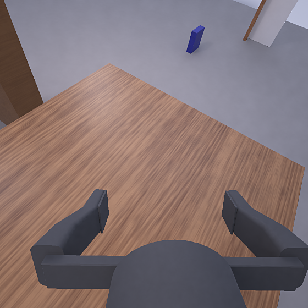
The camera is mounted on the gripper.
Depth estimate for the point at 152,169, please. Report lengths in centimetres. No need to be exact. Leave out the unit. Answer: 58
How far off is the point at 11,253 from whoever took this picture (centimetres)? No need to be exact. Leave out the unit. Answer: 42
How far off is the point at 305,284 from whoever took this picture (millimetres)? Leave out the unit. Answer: 1139
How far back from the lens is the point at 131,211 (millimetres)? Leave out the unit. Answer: 501
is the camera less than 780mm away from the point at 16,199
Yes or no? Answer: yes
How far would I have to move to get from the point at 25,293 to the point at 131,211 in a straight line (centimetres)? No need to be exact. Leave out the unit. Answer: 25
